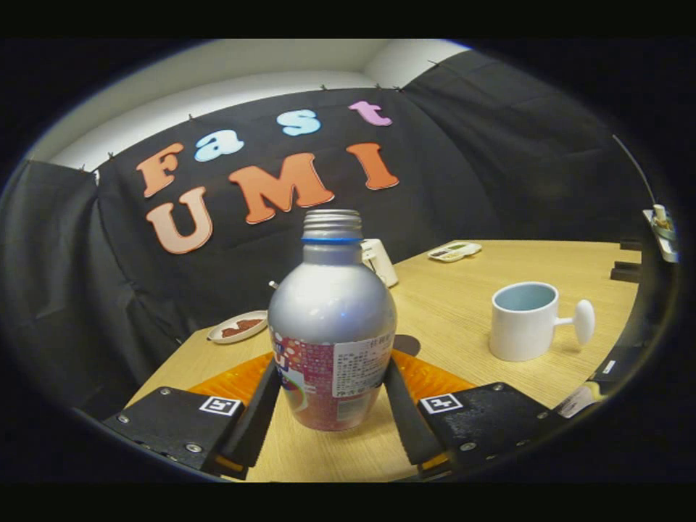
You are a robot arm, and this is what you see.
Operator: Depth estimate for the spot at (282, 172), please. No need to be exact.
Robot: Measured from the camera, the spot at (282, 172) is 725 millimetres away.
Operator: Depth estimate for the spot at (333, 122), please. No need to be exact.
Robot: The spot at (333, 122) has a depth from the camera of 737 millimetres.
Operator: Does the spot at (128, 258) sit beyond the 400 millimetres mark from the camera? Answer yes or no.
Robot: Yes.
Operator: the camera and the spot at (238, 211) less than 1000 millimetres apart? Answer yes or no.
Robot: Yes.
